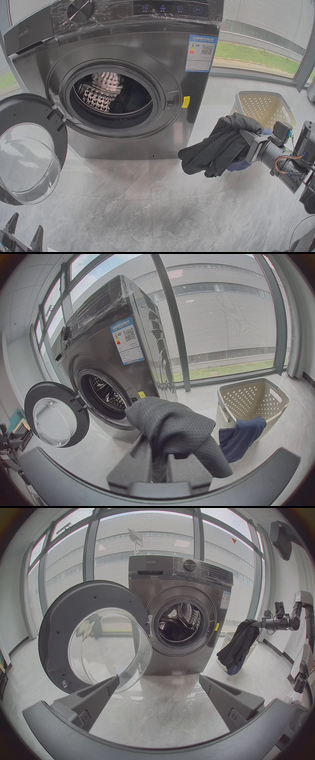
### I want the one farther from the camera, the spot at pixel column 197, row 362 or the spot at pixel column 185, row 329. Reply in plain English.
The spot at pixel column 197, row 362, it's more distant.

### Depth reading at the spot at pixel column 89, row 345? Reply in plain English.
About 23 cm from the camera.

### Taking the spot at pixel column 90, row 375 as the closer one, how much farther is the spot at pixel column 175, row 352? Reply in plain English.
I'd say 52 cm.

